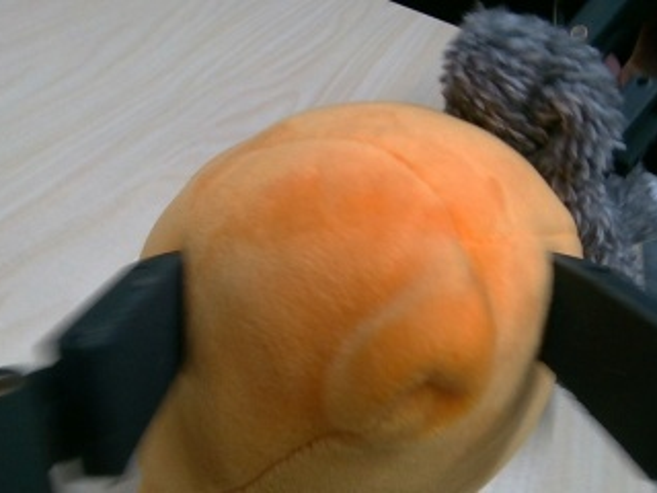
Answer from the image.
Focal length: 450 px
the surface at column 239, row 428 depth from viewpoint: 0.078 m
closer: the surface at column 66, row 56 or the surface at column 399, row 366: The surface at column 399, row 366
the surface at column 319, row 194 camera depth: 0.079 m
